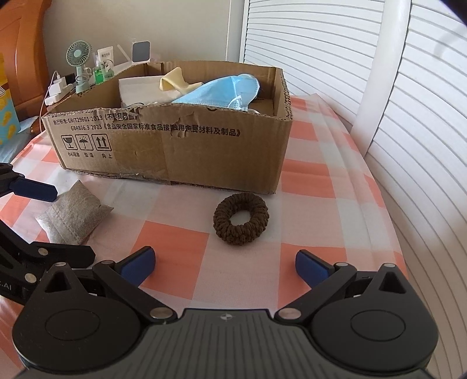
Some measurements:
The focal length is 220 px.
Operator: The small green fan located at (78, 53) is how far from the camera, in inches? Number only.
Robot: 20.2
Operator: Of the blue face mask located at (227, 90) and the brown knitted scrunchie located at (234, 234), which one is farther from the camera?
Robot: blue face mask
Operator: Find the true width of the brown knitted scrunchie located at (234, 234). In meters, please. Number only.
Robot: 0.044
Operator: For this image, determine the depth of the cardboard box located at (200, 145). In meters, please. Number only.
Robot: 0.166
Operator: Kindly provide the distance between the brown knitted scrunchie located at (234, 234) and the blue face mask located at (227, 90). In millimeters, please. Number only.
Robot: 209
